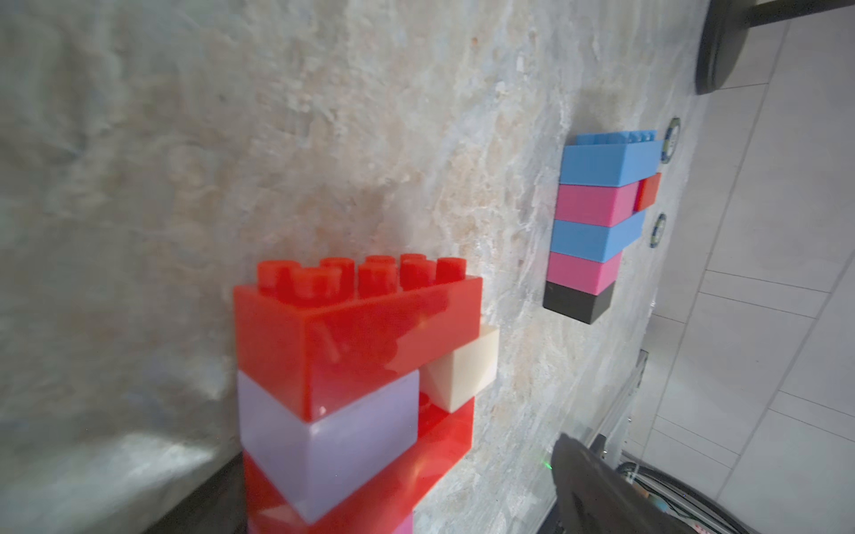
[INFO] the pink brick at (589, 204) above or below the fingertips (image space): above
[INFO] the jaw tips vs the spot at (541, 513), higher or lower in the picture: higher
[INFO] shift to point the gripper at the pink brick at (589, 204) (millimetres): right 96, up 48
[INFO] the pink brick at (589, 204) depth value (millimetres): 165
